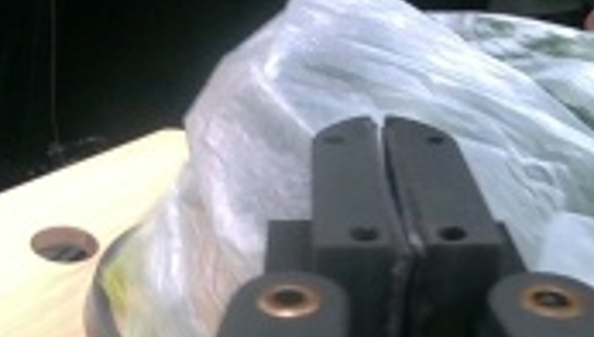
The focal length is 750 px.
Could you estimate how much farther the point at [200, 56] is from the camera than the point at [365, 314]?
1.483 m.
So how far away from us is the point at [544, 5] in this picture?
0.285 m.
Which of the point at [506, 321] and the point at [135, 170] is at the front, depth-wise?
The point at [506, 321].
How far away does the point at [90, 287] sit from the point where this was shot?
0.520 m.
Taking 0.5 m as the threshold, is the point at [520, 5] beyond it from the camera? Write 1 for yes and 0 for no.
0
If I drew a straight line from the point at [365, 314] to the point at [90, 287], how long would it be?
0.468 m.
